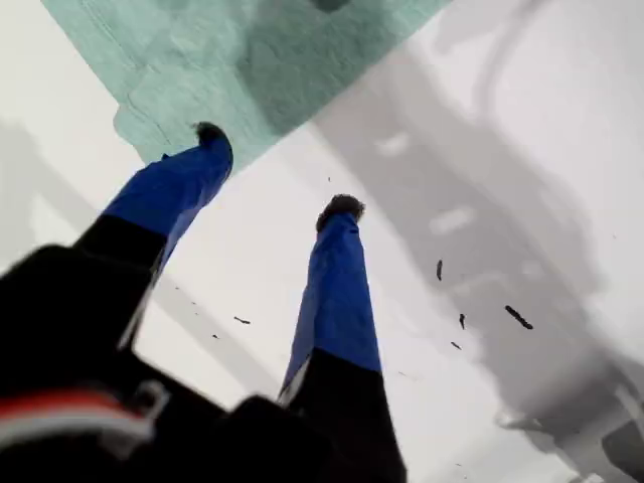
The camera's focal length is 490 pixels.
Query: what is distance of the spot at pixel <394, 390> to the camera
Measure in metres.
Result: Looks like 0.273m.
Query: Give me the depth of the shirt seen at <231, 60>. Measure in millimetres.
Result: Maybe 190mm.
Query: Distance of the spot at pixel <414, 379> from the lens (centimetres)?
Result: Roughly 26.2cm from the viewpoint.
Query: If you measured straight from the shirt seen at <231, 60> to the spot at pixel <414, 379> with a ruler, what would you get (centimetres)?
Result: Roughly 18.0cm.
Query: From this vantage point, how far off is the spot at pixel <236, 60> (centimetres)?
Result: It's roughly 19.0cm from the lens.
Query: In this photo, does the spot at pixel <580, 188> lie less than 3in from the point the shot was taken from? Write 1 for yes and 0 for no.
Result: 0
